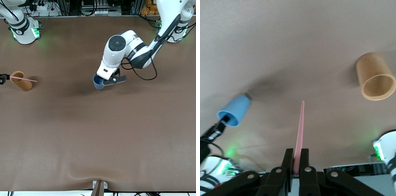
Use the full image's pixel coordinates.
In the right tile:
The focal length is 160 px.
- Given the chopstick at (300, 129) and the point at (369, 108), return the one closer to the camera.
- The chopstick at (300, 129)
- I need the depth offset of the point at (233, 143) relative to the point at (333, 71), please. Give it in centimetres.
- 39.5 centimetres
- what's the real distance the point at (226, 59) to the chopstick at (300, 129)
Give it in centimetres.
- 46.1 centimetres
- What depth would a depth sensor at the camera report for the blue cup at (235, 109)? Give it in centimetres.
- 54.2 centimetres
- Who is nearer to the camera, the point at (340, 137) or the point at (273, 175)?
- The point at (273, 175)
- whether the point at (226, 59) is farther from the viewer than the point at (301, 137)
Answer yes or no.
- Yes
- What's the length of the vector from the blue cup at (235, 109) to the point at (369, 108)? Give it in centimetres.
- 48.3 centimetres
